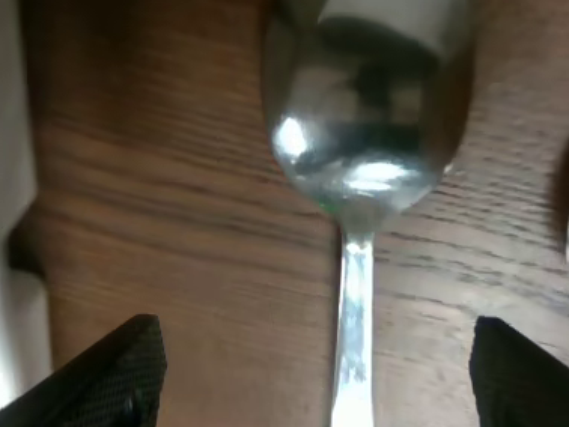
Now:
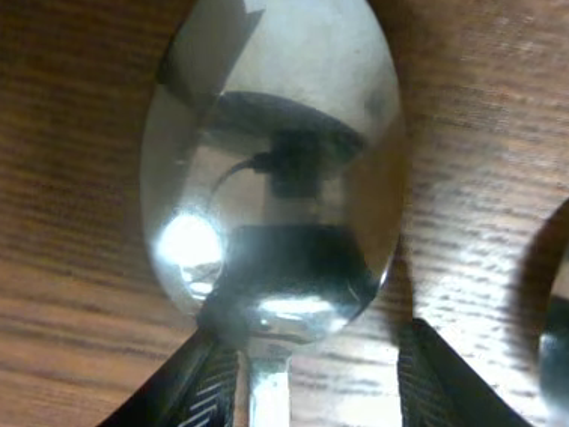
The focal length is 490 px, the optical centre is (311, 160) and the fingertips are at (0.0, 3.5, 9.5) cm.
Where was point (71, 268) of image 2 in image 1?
[183, 154]
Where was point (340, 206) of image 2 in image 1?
[417, 109]
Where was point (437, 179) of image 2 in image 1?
[492, 81]
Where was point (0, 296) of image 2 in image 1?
[125, 178]
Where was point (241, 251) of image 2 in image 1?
[338, 146]
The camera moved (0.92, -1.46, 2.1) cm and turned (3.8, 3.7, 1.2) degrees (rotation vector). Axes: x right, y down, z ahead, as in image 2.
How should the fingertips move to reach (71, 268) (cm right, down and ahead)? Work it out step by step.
Match in image 1: (183, 154)
Lens distortion: small
With the camera's turn undone = (183, 154) rotated by (-3.8, -3.7, -1.2) degrees = (149, 190)
Disparity in x = 149 − 71 = 78 px
Pixels from centre = 149 − 311 = -162 px
Depth = (focal length × move right − pixels from centre × move ahead) ÷ disparity = (490 × 0.92 − (-162) × 2.1) ÷ 78 = (450.8 − (-340.2)) ÷ 78 = 791 ÷ 78 = 10.1 cm
Right of the camera = (x − centre x) × depth ÷ focal length = (71 − 311) × 10.1 ÷ 490 = -4.9 cm
Down from the camera = (y − centre y) × depth ÷ focal length = (268 − 160) × 10.1 ÷ 490 = 2.2 cm
From the fingertips = (right, down, depth) − fingertips = (-4.9, 2.2, 10.1) − (0.0, 3.5, 9.5) = (-4.9, -1.3, 0.6) cm
Between the fingers? maybe
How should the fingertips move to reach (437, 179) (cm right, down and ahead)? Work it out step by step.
Match in image 1: (492, 81)
Lens distortion: small
With the camera's turn undone = (492, 81) rotated by (-3.8, -3.7, -1.2) degrees = (454, 112)
Disparity in y = 112 − 179 = -67 px
Pixels from centre = 112 − 160 = -48 px
Depth = (focal length × move down − pixels from centre × move ahead) ÷ disparity = (490 × (-1.46) − (-48) × 2.1) ÷ (-67) = (-715.4 − (-100.8)) ÷ (-67) = -614.6 ÷ (-67) = 9.2 cm
Right of the camera = (x − centre x) × depth ÷ focal length = (437 − 311) × 9.2 ÷ 490 = 2.4 cm
Down from the camera = (y − centre y) × depth ÷ focal length = (179 − 160) × 9.2 ÷ 490 = 0.4 cm
From the fingertips = (right, down, depth) − fingertips = (2.4, 0.4, 9.2) − (0.0, 3.5, 9.5) = (2.4, -3.1, -0.3) cm
Between the fingers? no
